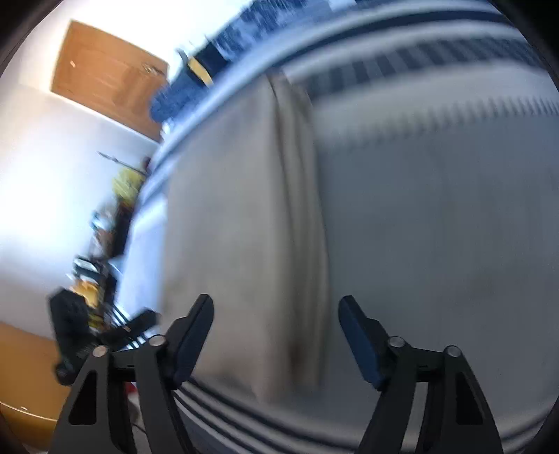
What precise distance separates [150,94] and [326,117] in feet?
7.516

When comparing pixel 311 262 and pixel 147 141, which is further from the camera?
pixel 147 141

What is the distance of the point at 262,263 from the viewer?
0.519 feet

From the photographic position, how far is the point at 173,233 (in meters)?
0.255

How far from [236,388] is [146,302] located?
1.057ft

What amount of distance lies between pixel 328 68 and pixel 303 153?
0.191 metres

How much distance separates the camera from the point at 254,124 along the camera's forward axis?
19.5 cm

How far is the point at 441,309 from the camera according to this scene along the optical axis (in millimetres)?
104

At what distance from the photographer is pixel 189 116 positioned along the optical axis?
26.19 inches

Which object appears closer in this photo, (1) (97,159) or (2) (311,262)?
(2) (311,262)

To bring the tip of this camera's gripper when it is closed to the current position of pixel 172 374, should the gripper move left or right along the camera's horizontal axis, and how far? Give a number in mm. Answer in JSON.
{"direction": "left", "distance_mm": 37}

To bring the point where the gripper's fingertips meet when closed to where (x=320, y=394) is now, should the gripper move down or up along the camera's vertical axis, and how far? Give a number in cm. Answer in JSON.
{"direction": "down", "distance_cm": 8.3}

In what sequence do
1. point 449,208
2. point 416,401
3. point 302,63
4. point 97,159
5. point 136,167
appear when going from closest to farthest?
point 416,401 < point 449,208 < point 302,63 < point 97,159 < point 136,167

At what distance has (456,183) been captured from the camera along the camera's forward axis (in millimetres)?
114

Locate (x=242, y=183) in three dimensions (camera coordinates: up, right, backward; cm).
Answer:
(5.1, -2.9, -18.7)

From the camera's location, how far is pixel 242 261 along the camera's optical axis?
172 millimetres

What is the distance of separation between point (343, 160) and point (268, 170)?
7.2 centimetres

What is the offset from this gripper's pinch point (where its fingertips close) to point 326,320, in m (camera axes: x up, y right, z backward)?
(-0.023, 0.038, -0.025)

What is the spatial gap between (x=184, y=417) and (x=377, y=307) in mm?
327

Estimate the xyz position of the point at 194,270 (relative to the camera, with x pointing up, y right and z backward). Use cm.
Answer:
(-3.0, -8.3, -21.3)

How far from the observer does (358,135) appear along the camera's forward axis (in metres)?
0.181

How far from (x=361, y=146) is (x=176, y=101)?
968mm

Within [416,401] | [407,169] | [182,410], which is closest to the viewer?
[416,401]

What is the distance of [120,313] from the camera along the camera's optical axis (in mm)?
574

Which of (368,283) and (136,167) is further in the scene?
(136,167)

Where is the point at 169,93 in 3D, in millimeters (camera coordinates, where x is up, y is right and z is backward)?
(669, -480, -723)

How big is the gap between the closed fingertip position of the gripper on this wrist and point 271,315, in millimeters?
21
